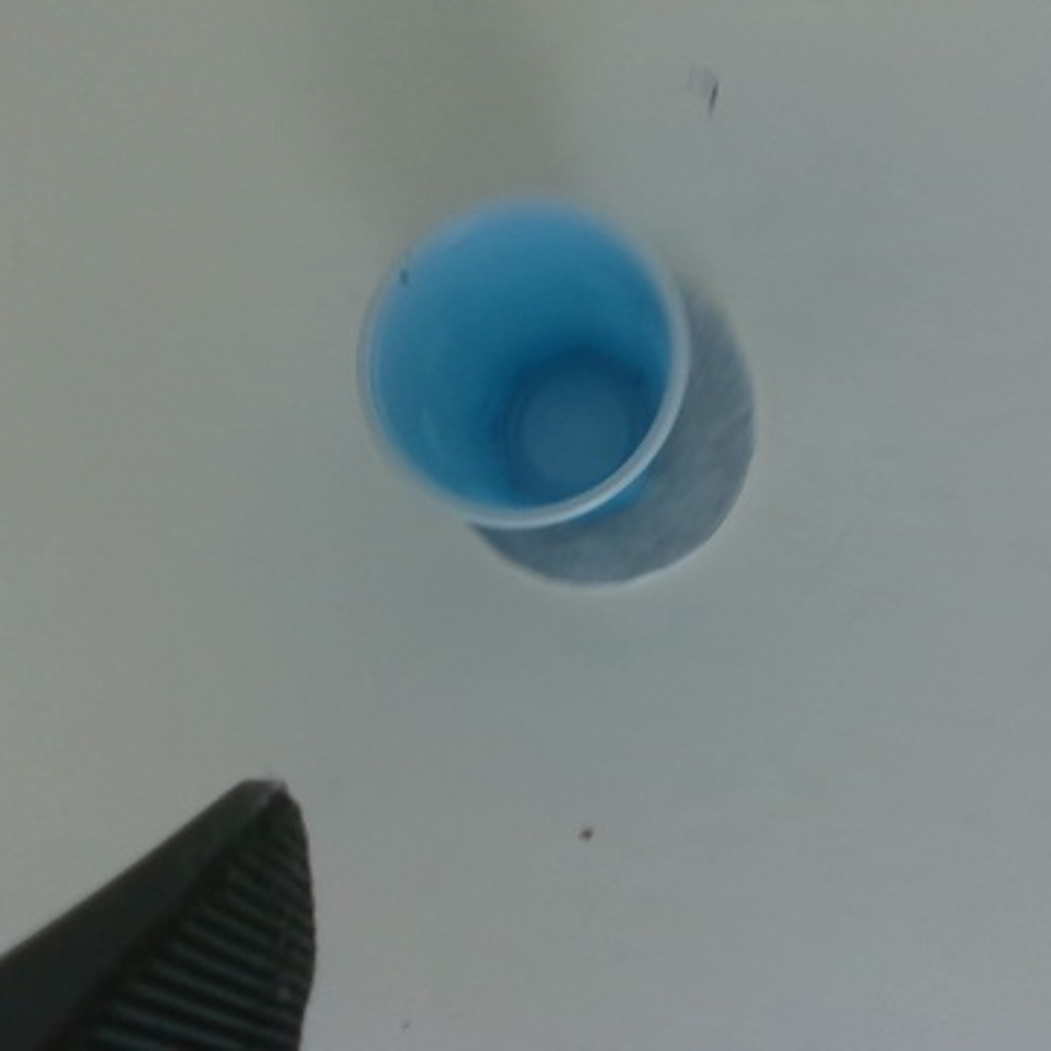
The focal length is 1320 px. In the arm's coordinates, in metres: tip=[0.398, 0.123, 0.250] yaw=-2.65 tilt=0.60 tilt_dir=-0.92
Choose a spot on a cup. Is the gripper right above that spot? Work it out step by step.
Cup: at (524, 357)
Spot straight below the gripper: (763, 870)
Offset right in the image ~ -0.061 m
Offset up in the image ~ 0.136 m
Image right, in the arm's axes = (cos(yaw), sin(yaw)) = (cos(-2.65), sin(-2.65)) = (-0.882, -0.472)
Image up, in the arm's axes = (-sin(yaw), cos(yaw)) = (0.472, -0.882)
Move = offset right * image right + offset up * image up = -0.061 * (-0.882, -0.472) + 0.136 * (0.472, -0.882) = (0.118, -0.091) m
Target = tip + move = (0.398, 0.123) + (0.118, -0.091) = (0.516, 0.032) m
Length of the move = sqrt(0.118**2 + (-0.091)**2) = 0.149 m
Lined up (within 0.02 m)? 0.149 >= 0.02, so no
